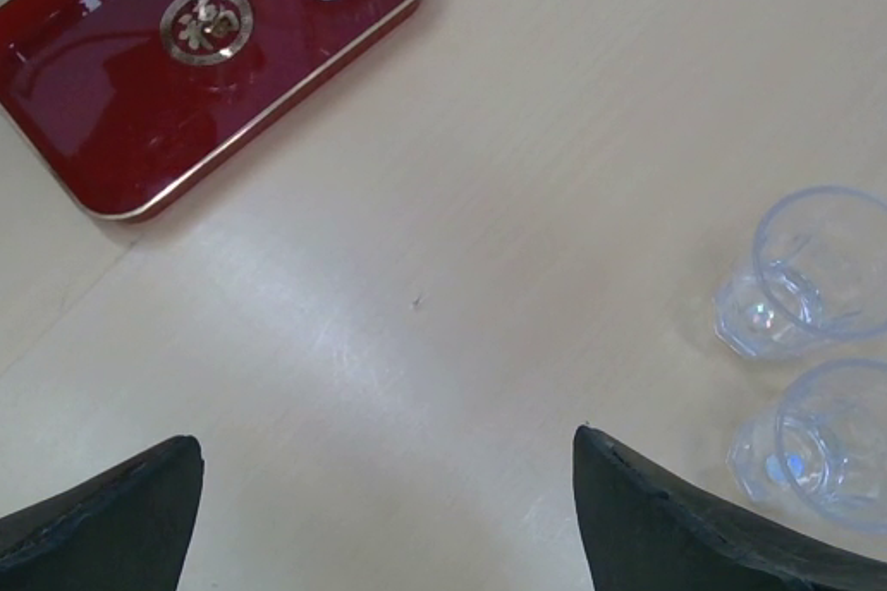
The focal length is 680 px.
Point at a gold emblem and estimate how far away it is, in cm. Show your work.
Pixel: (208, 21)
Edge pixels: (160, 26), (251, 26)
Apparent span = 251 − 160 = 91 px
True span ≈ 5.5 cm
Distance from the camera = focal length × true span / apparent span = 680 × 5.5 / 91 = 41.1 cm
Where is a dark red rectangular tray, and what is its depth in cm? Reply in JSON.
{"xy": [133, 105], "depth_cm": 38.1}
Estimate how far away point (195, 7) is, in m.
0.40
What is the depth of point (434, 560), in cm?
31.3
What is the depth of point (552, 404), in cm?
32.7
